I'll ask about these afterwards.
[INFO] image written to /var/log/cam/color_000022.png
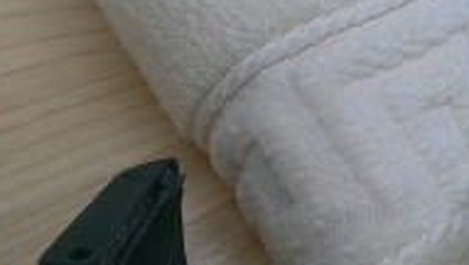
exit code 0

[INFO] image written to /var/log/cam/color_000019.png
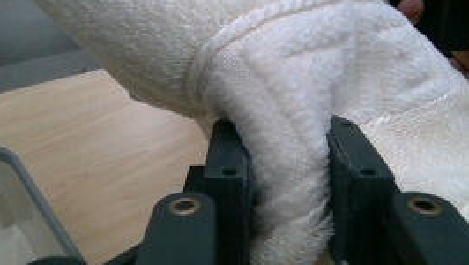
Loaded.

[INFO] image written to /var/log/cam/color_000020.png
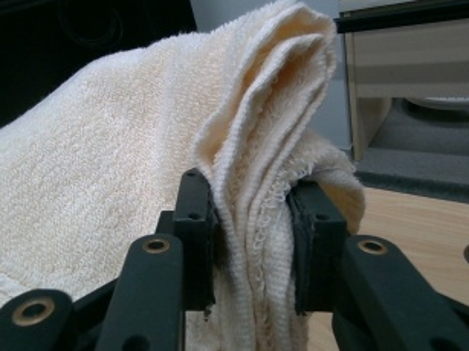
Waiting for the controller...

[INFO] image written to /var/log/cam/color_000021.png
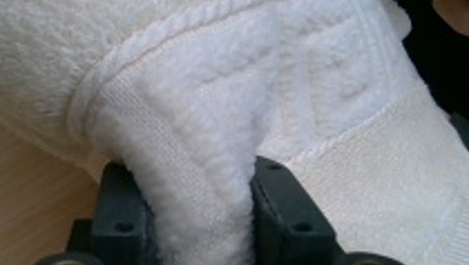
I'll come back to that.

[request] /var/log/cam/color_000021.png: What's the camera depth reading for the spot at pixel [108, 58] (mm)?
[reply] Roughly 88 mm.
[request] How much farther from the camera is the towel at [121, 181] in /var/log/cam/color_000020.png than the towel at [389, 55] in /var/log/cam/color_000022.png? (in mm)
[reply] 36 mm.
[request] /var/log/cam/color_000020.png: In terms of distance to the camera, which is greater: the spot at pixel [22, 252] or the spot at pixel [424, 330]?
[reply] The spot at pixel [22, 252].
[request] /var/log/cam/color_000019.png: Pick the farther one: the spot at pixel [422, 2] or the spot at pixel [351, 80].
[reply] The spot at pixel [422, 2].
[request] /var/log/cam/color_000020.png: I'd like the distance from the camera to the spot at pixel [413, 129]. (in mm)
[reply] Roughly 1684 mm.
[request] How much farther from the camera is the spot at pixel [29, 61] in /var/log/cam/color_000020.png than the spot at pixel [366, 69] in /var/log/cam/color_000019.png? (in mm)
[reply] 991 mm.
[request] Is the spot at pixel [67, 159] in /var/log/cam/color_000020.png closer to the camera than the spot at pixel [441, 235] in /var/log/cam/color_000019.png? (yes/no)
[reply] No.
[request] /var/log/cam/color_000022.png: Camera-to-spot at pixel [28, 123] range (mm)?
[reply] Roughly 126 mm.
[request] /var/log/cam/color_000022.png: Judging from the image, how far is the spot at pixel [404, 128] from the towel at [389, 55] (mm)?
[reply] Roughly 13 mm.
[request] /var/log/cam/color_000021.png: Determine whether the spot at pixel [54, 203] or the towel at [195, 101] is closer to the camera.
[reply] The towel at [195, 101].
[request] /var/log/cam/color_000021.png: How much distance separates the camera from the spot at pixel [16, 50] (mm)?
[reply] Roughly 86 mm.
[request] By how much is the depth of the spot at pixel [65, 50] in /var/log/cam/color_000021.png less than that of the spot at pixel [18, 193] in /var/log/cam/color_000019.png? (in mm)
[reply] 223 mm.
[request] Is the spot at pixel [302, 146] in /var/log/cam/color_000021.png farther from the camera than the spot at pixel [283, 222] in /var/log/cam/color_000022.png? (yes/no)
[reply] Yes.
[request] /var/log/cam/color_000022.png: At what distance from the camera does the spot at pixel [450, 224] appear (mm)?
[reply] Roughly 78 mm.
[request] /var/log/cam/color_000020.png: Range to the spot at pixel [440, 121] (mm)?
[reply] Roughly 1684 mm.
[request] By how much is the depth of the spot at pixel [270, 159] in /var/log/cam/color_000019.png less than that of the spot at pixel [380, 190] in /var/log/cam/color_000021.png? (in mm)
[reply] 60 mm.
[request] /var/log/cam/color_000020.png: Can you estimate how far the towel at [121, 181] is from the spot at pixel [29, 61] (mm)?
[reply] Roughly 1266 mm.
